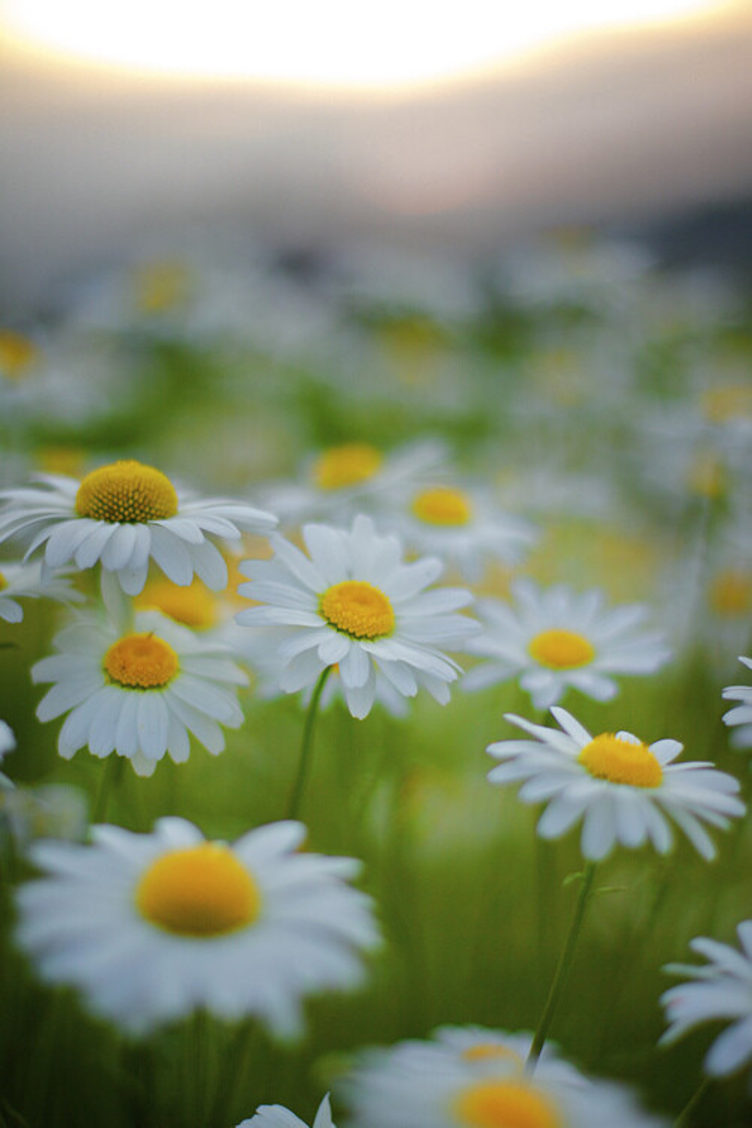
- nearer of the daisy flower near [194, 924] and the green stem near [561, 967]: The daisy flower
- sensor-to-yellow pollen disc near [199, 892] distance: 16 centimetres
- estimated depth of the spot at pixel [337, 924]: 16 centimetres
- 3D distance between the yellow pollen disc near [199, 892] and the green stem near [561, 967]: 7 centimetres
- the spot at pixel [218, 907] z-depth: 16 centimetres
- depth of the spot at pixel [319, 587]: 24 centimetres
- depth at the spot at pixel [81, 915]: 16 centimetres
